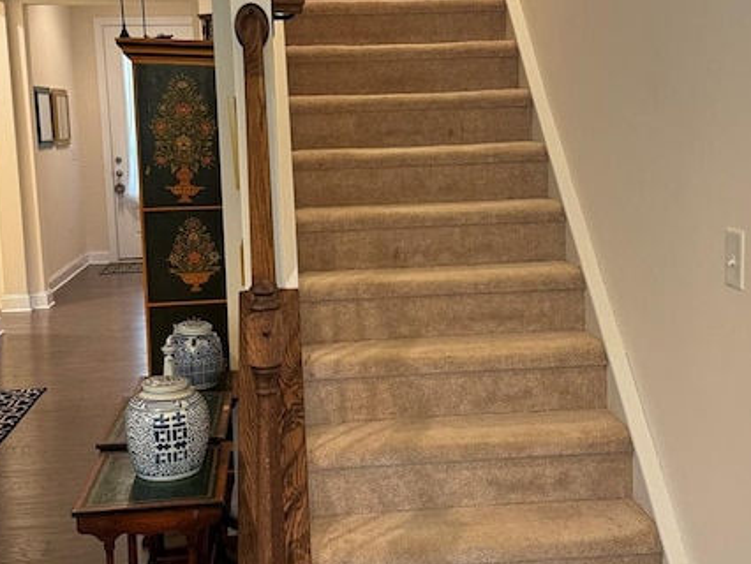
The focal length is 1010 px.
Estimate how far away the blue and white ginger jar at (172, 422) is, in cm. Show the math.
Endpoints: (165, 346), (165, 483)
True size ≈ 32.3 cm
Size in the image = 483 − 346 = 137 px
Depth = focal length × true size / size in the image = 1010 × 32.3 / 137 = 238.1 cm
